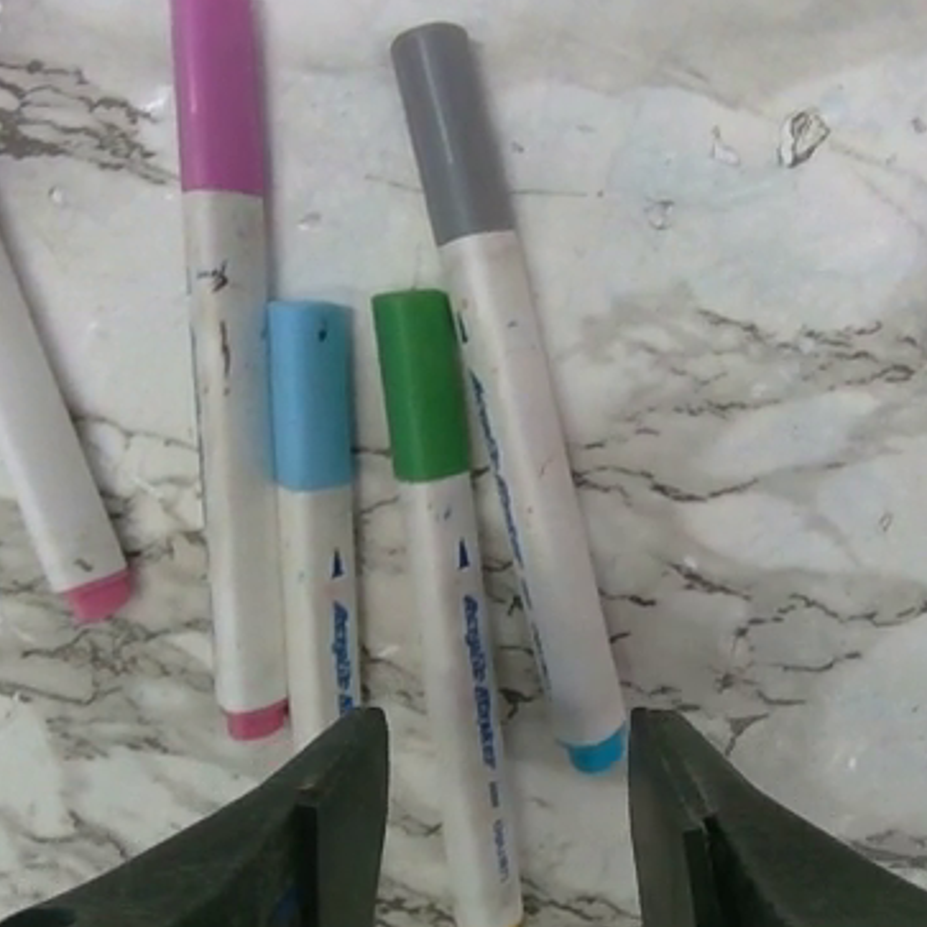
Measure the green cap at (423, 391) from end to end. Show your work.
Physical span ≈ 2.9 cm
Edge pixels: (410, 293), (436, 477)
Apparent span = √((436 − 410)² + (477 − 293)²) = 186 px
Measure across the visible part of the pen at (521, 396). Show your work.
Physical span ≈ 1.3 cm
Edge pixels: (476, 407), (553, 389)
Apparent span = √((553 − 476)² + (407 − 389)²) = 79 px
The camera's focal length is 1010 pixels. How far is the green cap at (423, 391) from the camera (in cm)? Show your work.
Depth = focal length × physical span ÷ apparent span = 1010 × 2.9 ÷ 186 = 15.7 cm
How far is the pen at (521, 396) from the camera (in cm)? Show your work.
Depth = focal length × physical span ÷ apparent span = 1010 × 1.3 ÷ 79 = 16.6 cm
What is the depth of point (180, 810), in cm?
19.6
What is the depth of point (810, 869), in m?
0.085
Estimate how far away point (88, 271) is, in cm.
16.9
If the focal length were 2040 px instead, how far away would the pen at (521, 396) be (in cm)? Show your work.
Depth = focal length × physical span ÷ apparent span = 2040 × 1.3 ÷ 79 = 33.6 cm
